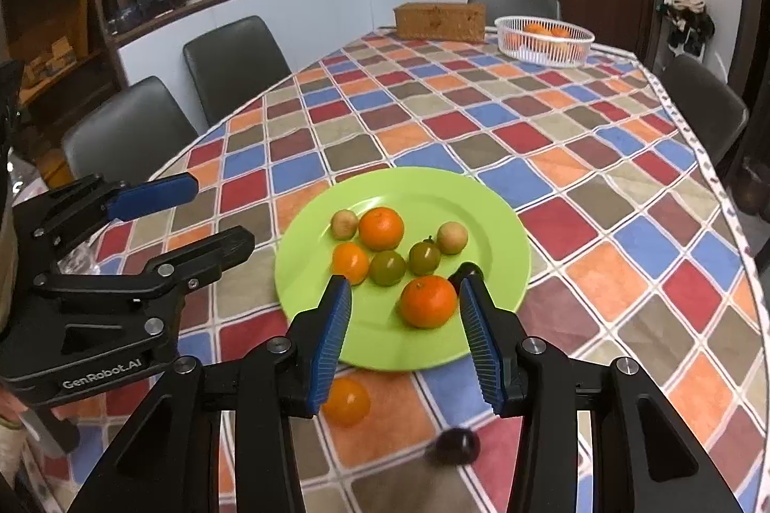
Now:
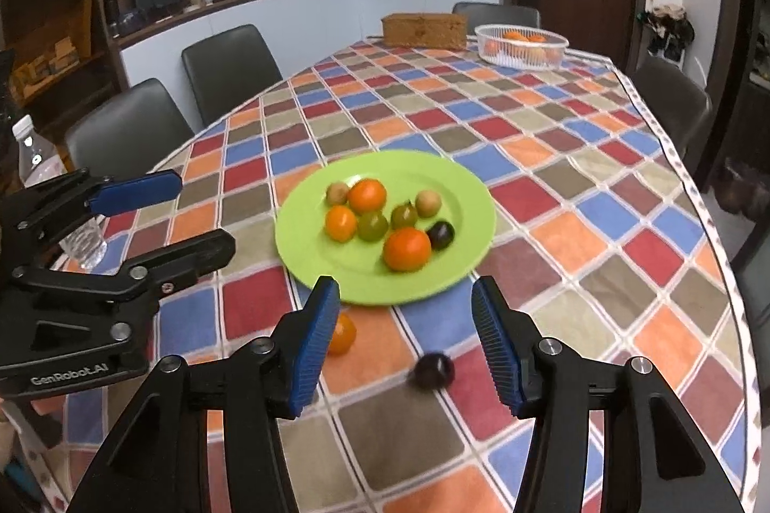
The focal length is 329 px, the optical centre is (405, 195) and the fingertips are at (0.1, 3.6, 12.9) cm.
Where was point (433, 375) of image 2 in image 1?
[458, 454]
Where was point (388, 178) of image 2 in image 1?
[405, 204]
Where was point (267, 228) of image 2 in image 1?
[266, 261]
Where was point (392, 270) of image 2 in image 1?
[411, 325]
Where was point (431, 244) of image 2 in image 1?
[456, 292]
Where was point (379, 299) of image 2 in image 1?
[396, 363]
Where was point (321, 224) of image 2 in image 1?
[327, 263]
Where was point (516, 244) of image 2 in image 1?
[551, 285]
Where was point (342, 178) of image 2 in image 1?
[350, 204]
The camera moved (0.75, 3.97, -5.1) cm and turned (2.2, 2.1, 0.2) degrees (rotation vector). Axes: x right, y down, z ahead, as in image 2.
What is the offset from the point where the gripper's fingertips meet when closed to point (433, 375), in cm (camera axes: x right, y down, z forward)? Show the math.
In image 1: (458, 454)
Lens distortion: too large to triangulate
Depth ≈ 19.2 cm
Right of the camera ≈ 1.8 cm
Down from the camera ≈ 11.8 cm
Offset = (right, down, depth) - fingertips = (1.8, 11.8, 19.2) - (0.1, 3.6, 12.9) = (1.7, 8.2, 6.3) cm
Would the fingertips close on that exact spot? no
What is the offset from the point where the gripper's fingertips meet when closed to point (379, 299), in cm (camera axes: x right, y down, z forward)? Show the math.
In image 1: (396, 363)
Lens distortion: too large to triangulate
Depth ≈ 24.2 cm
Right of the camera ≈ -2.0 cm
Down from the camera ≈ 8.0 cm
Offset = (right, down, depth) - fingertips = (-2.0, 8.0, 24.2) - (0.1, 3.6, 12.9) = (-2.1, 4.4, 11.3) cm
Would the fingertips close on that exact spot? no
